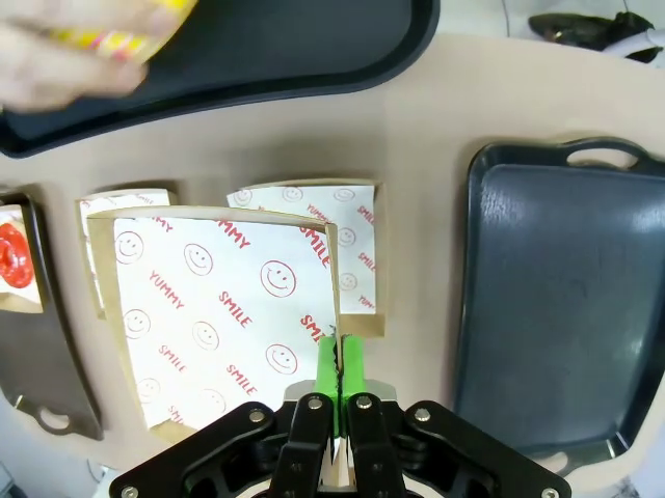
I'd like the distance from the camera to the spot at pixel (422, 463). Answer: around 9.2 cm
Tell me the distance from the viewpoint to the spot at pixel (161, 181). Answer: around 35.1 cm
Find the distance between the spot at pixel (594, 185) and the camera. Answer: around 29.7 cm
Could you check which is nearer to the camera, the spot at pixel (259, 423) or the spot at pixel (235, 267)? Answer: the spot at pixel (259, 423)
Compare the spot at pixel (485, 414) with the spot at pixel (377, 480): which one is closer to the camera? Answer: the spot at pixel (377, 480)
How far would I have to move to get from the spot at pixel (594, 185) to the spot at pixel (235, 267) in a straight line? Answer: around 33.4 cm
